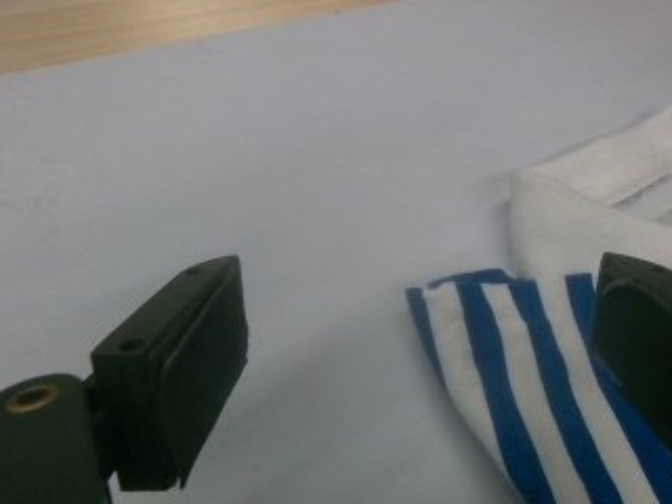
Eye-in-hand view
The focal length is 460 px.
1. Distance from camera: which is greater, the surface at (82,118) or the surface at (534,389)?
the surface at (82,118)
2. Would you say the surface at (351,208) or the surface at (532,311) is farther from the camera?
the surface at (351,208)
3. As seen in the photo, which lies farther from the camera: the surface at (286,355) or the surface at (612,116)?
the surface at (612,116)
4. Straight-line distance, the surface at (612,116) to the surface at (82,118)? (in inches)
~8.8 inches
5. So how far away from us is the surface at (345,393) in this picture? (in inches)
~4.9 inches
